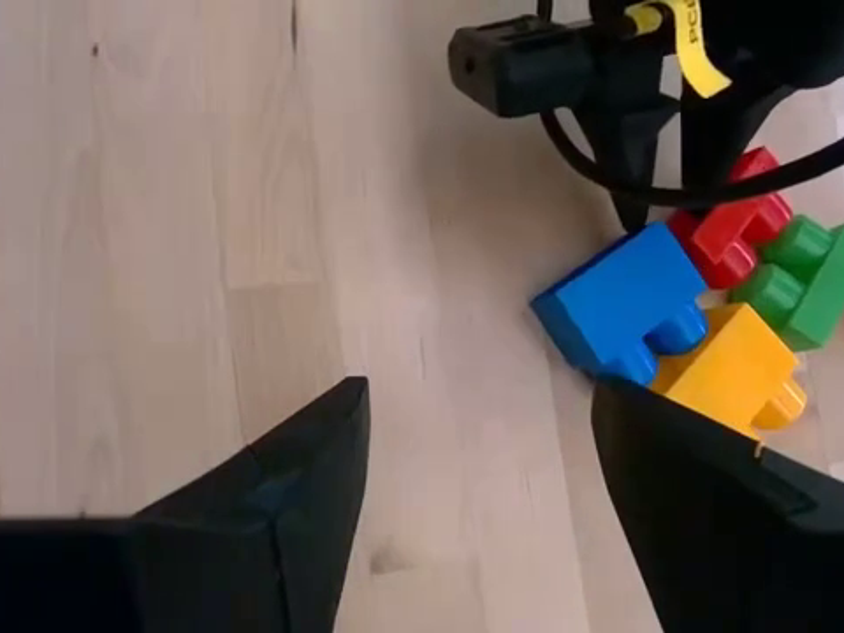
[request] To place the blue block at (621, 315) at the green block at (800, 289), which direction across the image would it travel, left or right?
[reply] right
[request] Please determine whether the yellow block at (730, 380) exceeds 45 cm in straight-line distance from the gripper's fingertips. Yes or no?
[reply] No.
